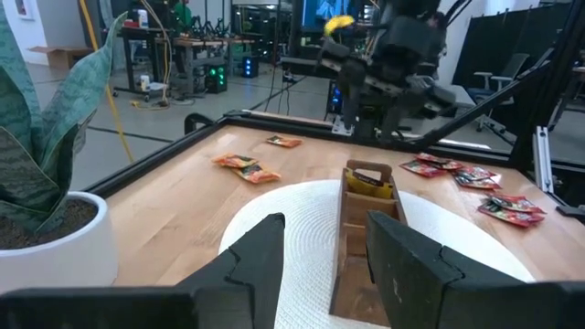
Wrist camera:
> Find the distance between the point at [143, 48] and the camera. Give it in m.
3.83m
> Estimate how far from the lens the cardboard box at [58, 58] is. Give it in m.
3.96m
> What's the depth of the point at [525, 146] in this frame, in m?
0.65m
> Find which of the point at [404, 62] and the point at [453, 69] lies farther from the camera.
the point at [453, 69]
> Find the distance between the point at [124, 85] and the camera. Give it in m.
3.96m
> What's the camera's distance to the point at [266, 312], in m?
0.07m
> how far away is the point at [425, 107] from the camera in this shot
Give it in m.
0.40m
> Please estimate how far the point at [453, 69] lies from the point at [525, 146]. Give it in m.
3.92m
